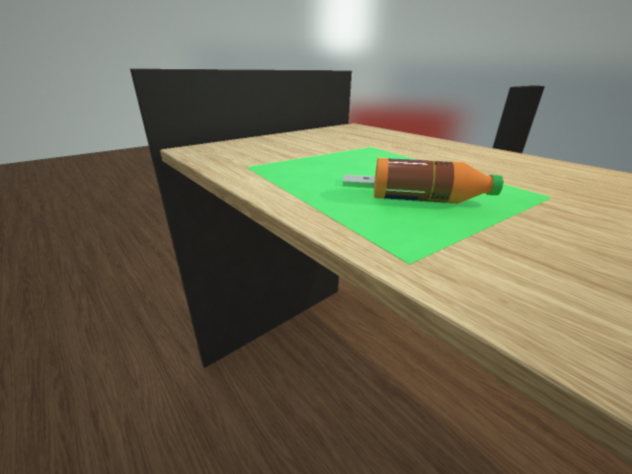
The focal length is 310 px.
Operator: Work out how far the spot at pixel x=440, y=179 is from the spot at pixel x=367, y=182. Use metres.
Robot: 0.12
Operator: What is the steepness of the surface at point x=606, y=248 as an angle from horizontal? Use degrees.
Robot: 0
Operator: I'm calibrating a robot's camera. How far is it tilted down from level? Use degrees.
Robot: 29
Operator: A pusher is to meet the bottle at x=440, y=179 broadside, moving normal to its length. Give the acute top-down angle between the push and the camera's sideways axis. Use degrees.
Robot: 82
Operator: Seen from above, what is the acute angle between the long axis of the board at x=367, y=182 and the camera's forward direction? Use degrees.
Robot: 83
